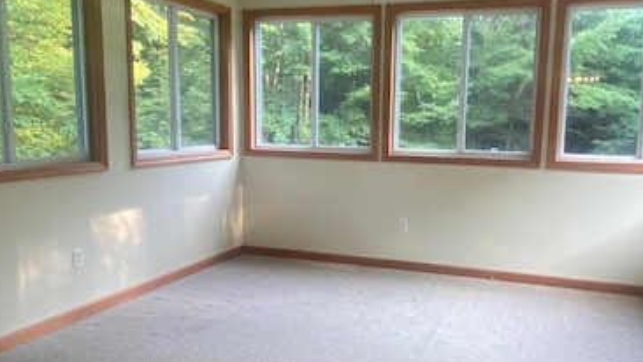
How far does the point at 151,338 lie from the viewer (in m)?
3.33

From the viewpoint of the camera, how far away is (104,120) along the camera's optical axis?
12.3 feet

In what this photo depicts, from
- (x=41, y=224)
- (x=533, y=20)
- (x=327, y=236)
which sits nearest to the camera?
(x=41, y=224)

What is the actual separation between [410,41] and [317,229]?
1750mm

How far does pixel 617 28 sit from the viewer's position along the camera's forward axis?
404 centimetres

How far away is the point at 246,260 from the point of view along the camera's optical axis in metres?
5.12

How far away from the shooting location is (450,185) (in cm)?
457

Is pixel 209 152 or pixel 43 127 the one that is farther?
pixel 209 152

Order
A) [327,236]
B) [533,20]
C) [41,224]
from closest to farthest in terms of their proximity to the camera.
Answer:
[41,224]
[533,20]
[327,236]

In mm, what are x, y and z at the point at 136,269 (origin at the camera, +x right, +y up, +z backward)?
(-1272, -614, -4123)

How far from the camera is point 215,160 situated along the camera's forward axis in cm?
493

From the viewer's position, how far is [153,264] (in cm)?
429

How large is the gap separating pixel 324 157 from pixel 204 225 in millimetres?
1136

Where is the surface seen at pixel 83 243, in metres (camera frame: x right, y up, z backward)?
(-1.45, -0.38, -3.68)

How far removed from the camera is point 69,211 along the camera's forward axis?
11.7 ft

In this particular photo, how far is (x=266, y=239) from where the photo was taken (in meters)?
5.30

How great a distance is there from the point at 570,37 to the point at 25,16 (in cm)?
348

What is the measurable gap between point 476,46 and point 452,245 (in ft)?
5.08

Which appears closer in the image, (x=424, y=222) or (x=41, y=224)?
(x=41, y=224)

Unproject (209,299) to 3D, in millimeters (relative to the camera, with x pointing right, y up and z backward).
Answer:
(-754, -810, -4039)

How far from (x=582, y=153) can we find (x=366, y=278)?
6.12ft

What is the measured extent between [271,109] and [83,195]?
2.01 meters
